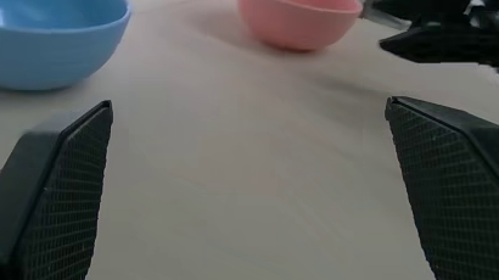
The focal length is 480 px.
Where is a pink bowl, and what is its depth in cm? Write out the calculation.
Location: (292, 12)
Edges: (238, 0), (350, 28)
Size in the image = √((350 − 238)² + (28 − 0)²) = 115 px
Real size ≈ 10.9 cm
Depth = focal length × real size / size in the image = 480 × 10.9 / 115 = 45.5 cm
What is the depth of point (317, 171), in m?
0.288
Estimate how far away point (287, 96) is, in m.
0.381
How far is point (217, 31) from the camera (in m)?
0.500
